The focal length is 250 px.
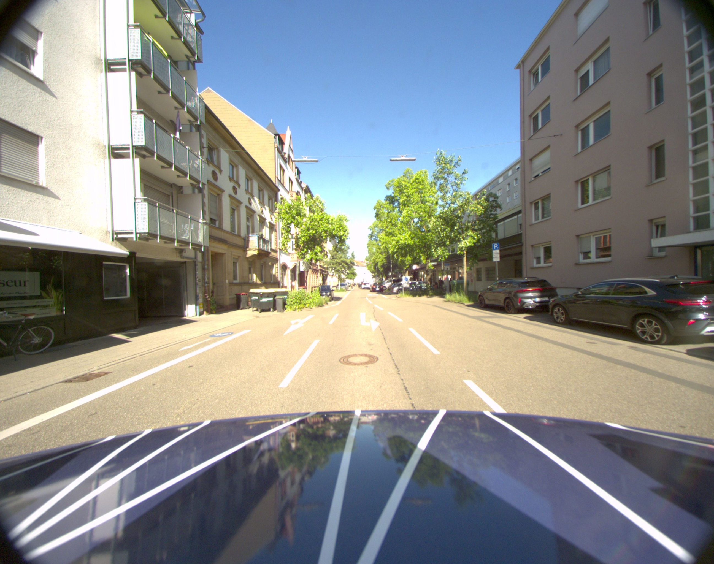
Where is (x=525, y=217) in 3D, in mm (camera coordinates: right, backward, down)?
(10932, -16351, -4369)

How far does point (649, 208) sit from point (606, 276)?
303 centimetres

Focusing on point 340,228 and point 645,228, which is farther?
point 340,228

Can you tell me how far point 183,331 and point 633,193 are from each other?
728 inches

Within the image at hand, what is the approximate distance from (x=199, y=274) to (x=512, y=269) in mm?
27189

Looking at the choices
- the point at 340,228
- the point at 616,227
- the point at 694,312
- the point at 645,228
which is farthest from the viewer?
the point at 340,228

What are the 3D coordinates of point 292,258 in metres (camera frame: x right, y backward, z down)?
(-7.77, -29.46, -3.07)

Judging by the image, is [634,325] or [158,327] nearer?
[634,325]

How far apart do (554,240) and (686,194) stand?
19.0 feet

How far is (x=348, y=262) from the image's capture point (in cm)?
3949

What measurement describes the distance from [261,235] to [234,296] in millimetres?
4901

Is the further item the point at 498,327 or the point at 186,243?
the point at 186,243

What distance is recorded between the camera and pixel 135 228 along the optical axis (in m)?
8.02

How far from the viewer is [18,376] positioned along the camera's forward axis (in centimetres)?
509

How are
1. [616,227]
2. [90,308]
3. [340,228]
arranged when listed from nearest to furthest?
1. [90,308]
2. [616,227]
3. [340,228]

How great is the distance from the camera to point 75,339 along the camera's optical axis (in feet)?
23.4

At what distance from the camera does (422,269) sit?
49.2 meters

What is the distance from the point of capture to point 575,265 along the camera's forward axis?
12832 mm

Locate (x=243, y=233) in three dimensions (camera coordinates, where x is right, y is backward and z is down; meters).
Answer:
(-8.12, -17.69, -3.59)

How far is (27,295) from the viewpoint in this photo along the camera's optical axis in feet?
20.4

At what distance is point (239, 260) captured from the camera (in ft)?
56.3

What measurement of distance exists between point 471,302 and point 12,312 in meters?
19.8

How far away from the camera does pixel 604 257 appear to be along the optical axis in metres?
13.2
